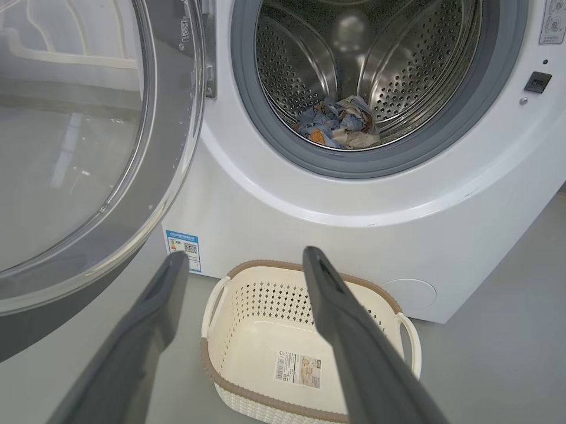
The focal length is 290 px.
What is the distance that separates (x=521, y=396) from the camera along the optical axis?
1.626 feet

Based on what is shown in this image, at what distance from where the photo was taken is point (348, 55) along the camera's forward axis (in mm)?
620

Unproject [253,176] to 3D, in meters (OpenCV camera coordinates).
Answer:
(-0.045, -0.052, 0.426)

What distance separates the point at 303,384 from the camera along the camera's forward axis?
45.7 cm

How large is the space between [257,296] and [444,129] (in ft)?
1.239

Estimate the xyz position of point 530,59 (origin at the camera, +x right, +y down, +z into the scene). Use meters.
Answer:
(0.259, -0.160, 0.308)

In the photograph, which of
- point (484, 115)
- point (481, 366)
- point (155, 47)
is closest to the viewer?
point (155, 47)

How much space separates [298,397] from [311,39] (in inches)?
25.62

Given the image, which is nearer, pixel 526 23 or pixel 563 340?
pixel 526 23

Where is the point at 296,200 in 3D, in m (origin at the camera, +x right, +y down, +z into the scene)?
(0.020, -0.018, 0.447)

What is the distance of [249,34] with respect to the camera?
0.315 meters

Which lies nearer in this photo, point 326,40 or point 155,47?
point 155,47

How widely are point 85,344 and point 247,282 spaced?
28.3cm

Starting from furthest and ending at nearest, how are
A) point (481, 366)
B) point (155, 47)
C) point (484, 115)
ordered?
point (481, 366) → point (484, 115) → point (155, 47)

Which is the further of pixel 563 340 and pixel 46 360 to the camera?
pixel 563 340

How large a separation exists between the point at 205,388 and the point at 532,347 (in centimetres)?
60.6

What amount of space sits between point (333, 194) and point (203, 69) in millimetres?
246

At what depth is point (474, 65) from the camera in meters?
0.331

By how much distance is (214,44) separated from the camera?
322mm

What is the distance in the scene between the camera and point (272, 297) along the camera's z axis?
1.685ft

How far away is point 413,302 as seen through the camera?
54.2cm

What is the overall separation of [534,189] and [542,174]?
0.022m

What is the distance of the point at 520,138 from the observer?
358 millimetres
